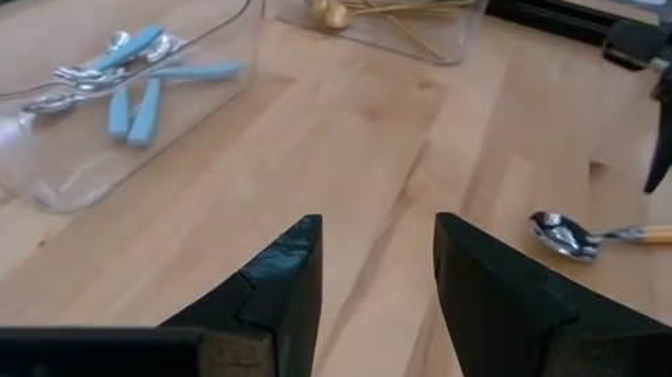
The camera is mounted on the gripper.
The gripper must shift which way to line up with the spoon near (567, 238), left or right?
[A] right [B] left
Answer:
A
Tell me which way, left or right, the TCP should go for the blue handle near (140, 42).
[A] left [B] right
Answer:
A
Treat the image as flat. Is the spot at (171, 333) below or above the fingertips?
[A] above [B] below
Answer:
B
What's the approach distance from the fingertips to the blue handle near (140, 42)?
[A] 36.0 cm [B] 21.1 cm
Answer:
A
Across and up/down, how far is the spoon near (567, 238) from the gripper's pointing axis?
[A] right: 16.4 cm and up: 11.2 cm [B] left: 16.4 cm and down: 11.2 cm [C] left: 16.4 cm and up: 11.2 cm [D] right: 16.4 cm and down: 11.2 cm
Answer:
D
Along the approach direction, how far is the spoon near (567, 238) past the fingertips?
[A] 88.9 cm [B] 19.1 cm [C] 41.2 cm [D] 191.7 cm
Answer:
B
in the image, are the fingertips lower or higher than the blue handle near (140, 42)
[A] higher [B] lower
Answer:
B
